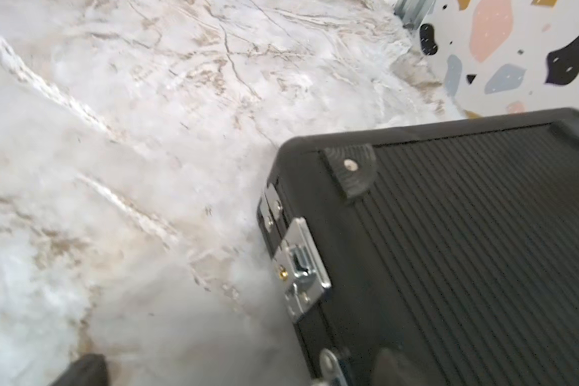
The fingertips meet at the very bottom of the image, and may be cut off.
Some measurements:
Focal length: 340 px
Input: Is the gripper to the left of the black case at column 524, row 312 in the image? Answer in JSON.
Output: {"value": true}
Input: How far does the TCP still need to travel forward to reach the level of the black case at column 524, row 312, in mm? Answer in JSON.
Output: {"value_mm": 21}
